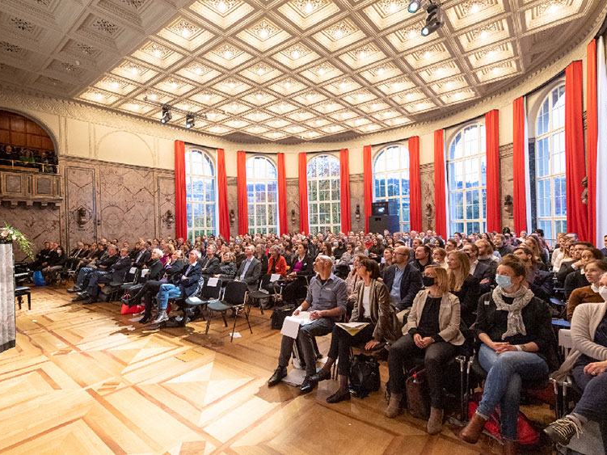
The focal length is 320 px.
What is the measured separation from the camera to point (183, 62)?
27.3 feet

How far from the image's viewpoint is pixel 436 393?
2.75 meters

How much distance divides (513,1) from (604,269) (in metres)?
6.23

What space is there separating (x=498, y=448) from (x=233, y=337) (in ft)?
10.9

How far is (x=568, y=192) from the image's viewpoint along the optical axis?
8563 mm

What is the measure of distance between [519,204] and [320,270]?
972 cm

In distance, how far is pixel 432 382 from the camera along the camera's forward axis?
2754mm

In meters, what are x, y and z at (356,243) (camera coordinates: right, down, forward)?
(1.36, 0.44, 9.05)

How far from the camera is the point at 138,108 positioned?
37.4ft

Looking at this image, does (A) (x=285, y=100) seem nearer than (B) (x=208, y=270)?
No

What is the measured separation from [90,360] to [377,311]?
3546mm

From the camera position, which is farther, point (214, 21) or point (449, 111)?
point (449, 111)

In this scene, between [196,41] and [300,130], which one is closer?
[196,41]

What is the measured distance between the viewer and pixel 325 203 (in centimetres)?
1745

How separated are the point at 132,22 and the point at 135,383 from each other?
7300mm

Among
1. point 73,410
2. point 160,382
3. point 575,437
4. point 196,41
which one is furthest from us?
point 196,41

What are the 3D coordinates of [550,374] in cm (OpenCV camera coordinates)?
(187, 114, 275)

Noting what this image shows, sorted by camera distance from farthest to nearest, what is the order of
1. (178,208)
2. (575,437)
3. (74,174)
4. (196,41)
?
(178,208) > (74,174) > (196,41) > (575,437)

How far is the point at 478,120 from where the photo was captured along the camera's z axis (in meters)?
13.1

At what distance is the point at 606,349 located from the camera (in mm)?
2445

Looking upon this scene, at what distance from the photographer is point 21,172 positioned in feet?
28.9

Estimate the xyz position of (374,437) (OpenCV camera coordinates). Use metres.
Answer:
(0.53, 1.63, 2.58)

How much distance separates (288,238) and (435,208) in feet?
21.4
